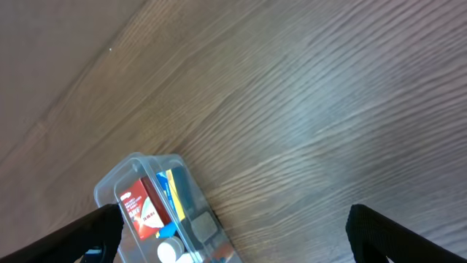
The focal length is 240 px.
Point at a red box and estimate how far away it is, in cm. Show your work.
Position in the image: (140, 199)
Opposite edges: (132, 186), (157, 232)
Size in pixels = sqrt((157 - 132)^2 + (232 - 186)^2) = 52 px
Physical size: about 8.6 cm
Distance from the camera = focal length * physical size / size in pixels = 240 * 8.6 / 52 = 39.7 cm
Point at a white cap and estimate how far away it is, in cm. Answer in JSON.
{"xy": [171, 249], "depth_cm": 31.7}
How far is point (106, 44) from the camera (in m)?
0.506
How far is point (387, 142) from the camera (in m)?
0.297
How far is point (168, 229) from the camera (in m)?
0.404
